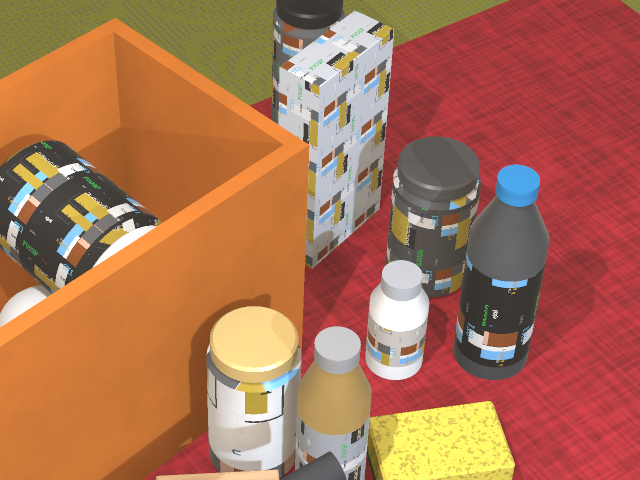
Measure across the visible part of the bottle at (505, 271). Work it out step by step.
Actual size ≈ 5.7 cm
Opposite edges: (465, 266), (542, 277)
Size in pixels = √((542 − 465)² + (277 − 266)²) = 78 px
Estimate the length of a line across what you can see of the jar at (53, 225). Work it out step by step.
Actual size ≈ 8.7 cm
Opposite edges: (19, 265), (100, 172)
Size in pixels = √((100 − 19)² + (265 − 172)²) = 123 px
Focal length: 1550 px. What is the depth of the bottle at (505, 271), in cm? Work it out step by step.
Distance = focal length × actual size / size in pixels = 1550 × 5.7 / 78 = 113.3 cm
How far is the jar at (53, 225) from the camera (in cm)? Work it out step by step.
Distance = focal length × actual size / size in pixels = 1550 × 8.7 / 123 = 109.6 cm
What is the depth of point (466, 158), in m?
1.196
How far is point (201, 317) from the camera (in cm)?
106.2
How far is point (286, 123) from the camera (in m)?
1.190
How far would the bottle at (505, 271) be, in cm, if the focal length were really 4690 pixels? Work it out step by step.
Distance = focal length × actual size / size in pixels = 4690 × 5.7 / 78 = 342.7 cm
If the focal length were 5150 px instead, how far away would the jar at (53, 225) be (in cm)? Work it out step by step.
Distance = focal length × actual size / size in pixels = 5150 × 8.7 / 123 = 364.3 cm
